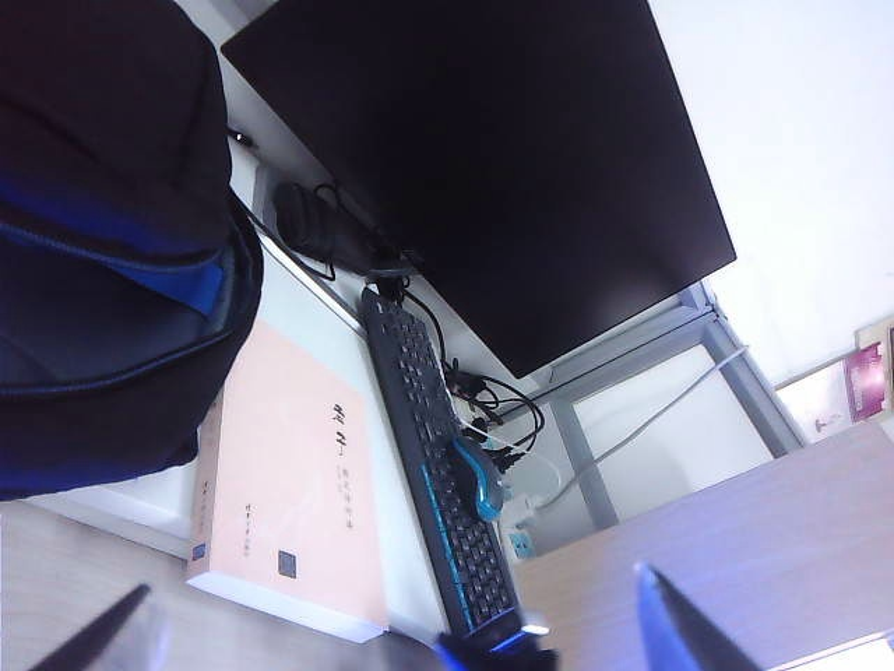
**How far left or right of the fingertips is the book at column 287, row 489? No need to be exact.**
left 11 cm

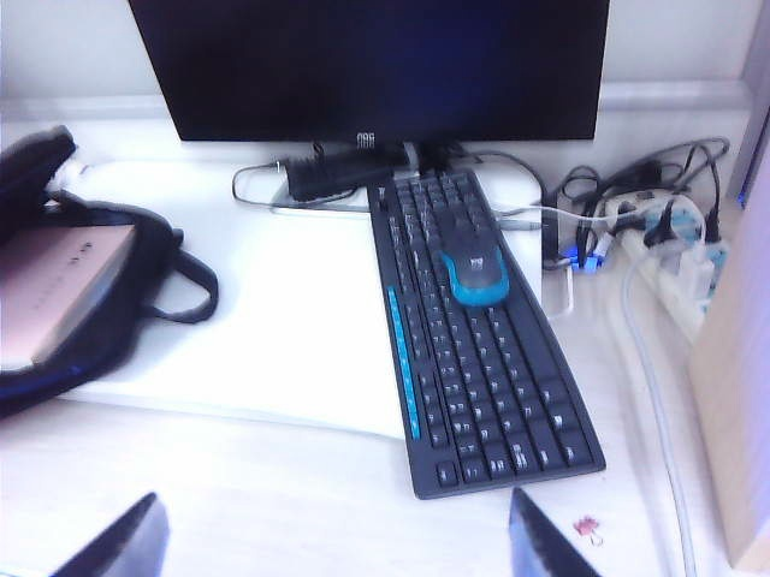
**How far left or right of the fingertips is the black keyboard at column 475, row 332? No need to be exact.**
right 8 cm

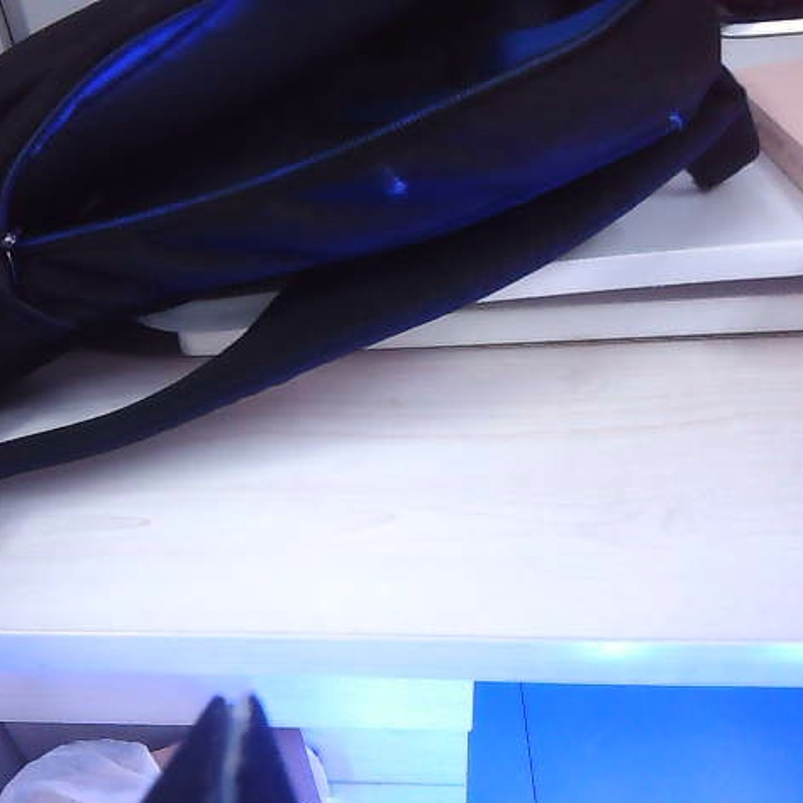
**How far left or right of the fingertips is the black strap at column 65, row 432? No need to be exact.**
left 9 cm

